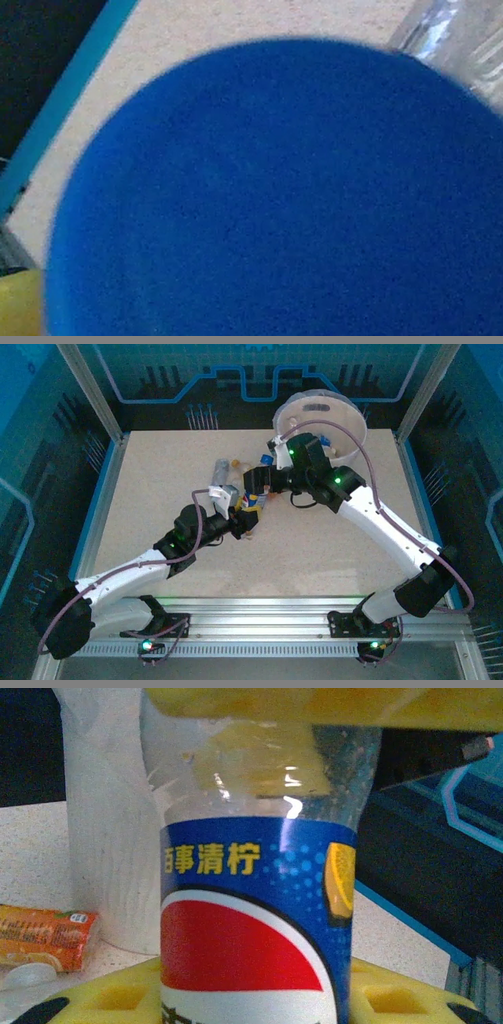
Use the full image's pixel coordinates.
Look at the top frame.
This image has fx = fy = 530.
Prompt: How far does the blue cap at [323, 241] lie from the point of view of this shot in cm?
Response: 6.0 cm.

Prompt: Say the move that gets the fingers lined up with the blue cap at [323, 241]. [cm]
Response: 0.2 cm right; 3.1 cm up.

